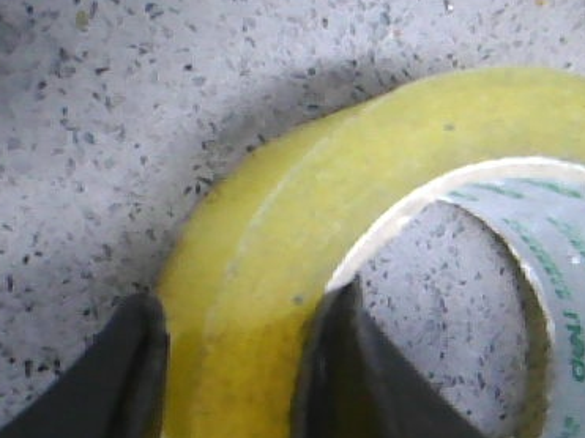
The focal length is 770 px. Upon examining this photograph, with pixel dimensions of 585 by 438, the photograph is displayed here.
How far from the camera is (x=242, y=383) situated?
11.2 cm

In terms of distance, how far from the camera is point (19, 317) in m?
0.139

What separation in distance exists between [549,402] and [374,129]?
0.101m

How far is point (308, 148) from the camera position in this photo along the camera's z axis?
0.116 m

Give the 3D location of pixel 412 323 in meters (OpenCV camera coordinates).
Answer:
(0.026, 0.023, 0.175)

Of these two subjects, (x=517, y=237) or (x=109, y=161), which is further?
(x=517, y=237)

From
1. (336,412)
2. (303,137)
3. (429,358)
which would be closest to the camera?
(336,412)

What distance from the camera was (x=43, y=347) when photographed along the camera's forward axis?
14.1 centimetres

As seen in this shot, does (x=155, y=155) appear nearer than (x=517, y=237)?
Yes

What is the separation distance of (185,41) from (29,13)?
0.030m

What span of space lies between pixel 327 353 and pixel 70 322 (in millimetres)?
55

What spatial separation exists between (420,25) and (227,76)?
0.049 meters

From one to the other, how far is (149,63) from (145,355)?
0.069 meters

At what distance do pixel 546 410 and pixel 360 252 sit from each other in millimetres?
91

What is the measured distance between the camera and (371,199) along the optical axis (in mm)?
115

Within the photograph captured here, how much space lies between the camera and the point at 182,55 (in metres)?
0.153

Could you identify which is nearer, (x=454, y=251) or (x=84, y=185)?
(x=84, y=185)

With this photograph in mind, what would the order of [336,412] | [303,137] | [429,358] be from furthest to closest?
[429,358]
[303,137]
[336,412]

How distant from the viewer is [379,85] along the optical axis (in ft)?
0.564

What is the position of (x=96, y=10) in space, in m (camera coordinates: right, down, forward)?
(-0.038, -0.040, 0.145)

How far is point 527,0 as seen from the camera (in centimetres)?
19.0

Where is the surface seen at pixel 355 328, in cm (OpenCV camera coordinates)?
(0.9, 1.5, 10.6)

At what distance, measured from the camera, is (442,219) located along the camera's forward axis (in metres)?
0.179
